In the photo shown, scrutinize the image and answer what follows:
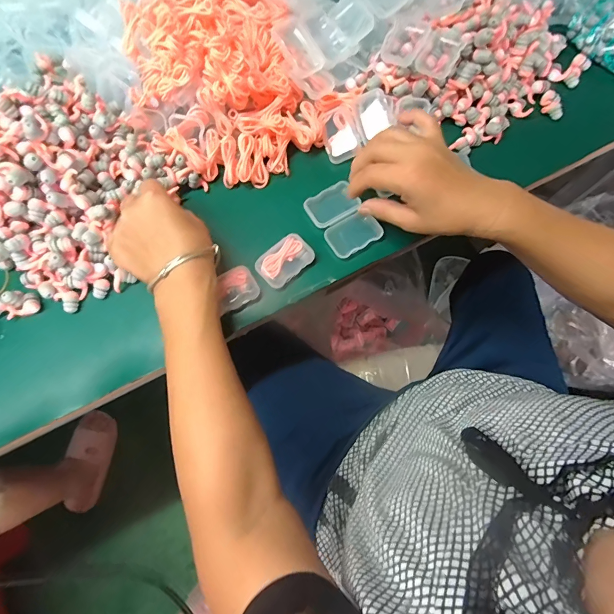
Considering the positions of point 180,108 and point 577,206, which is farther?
point 577,206

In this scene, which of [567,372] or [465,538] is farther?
[567,372]

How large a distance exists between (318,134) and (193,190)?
0.15m

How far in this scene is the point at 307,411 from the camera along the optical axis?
0.48 metres

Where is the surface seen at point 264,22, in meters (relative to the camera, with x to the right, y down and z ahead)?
(-0.045, -0.302, 0.373)

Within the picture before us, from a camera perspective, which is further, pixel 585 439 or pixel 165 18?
pixel 165 18

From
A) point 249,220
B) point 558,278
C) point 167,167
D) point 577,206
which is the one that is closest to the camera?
point 558,278

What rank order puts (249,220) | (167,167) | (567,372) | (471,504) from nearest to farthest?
1. (471,504)
2. (167,167)
3. (249,220)
4. (567,372)

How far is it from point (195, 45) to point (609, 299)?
17.95 inches

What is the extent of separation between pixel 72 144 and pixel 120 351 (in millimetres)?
200

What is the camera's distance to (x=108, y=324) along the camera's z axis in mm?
336

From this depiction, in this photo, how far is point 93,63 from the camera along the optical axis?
0.37 meters

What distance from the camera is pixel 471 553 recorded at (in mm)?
206

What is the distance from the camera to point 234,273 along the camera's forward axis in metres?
0.34

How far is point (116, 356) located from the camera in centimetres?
32.4

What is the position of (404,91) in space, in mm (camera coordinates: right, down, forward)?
(106, -235, 385)

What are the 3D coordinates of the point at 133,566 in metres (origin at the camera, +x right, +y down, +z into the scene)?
(-0.403, 0.604, 0.820)

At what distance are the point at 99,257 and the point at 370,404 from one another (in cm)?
37.8

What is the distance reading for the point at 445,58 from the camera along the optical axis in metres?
0.39

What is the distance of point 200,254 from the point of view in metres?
0.29

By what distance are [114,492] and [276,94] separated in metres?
0.95

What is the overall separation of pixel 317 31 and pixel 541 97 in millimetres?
272

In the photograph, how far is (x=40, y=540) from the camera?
79.7 cm
